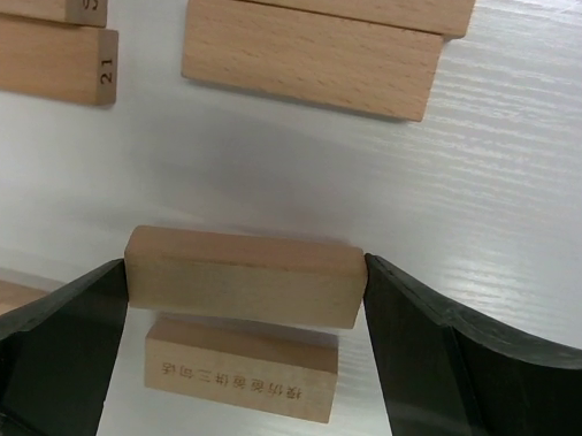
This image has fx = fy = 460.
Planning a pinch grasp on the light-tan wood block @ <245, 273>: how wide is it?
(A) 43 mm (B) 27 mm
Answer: (B)
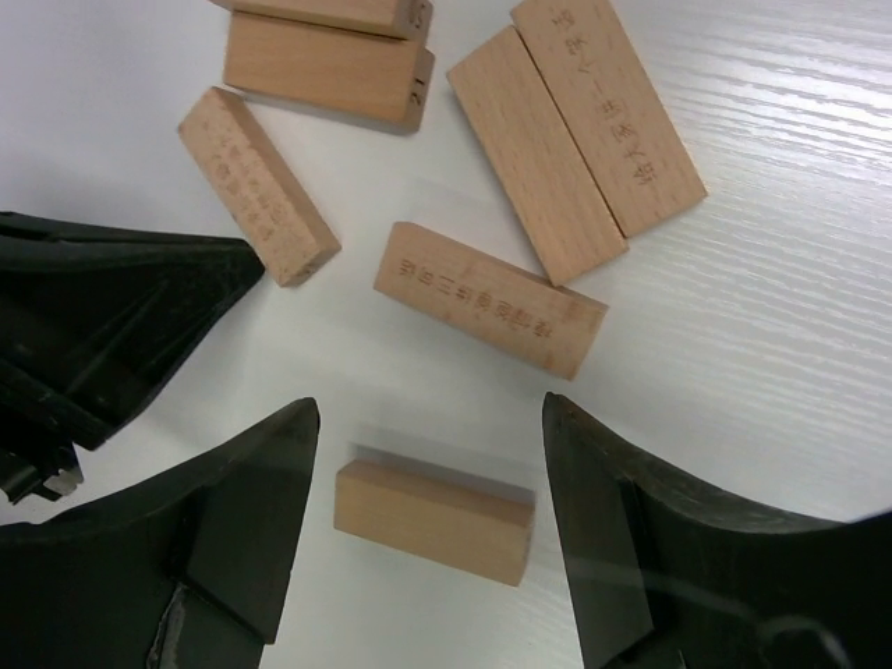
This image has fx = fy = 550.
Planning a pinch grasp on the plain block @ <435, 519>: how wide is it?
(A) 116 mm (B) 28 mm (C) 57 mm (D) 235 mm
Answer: (B)
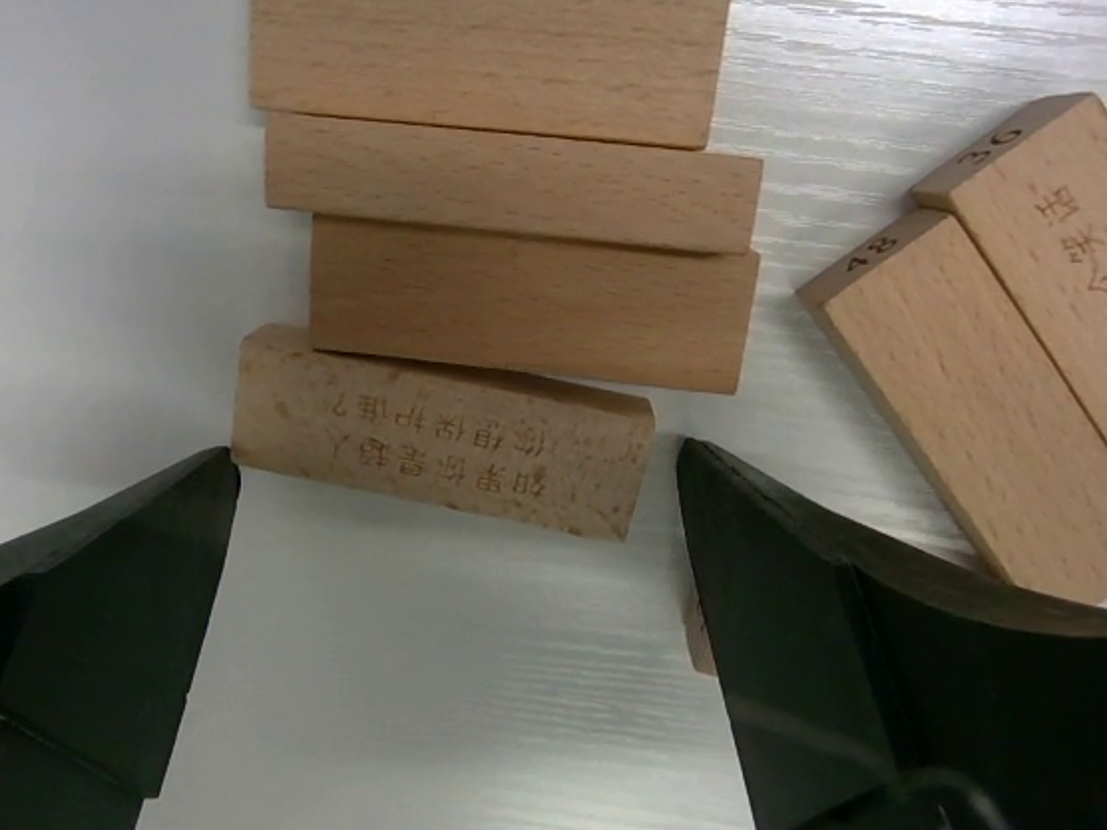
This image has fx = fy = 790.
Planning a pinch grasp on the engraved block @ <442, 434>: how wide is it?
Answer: 26 mm
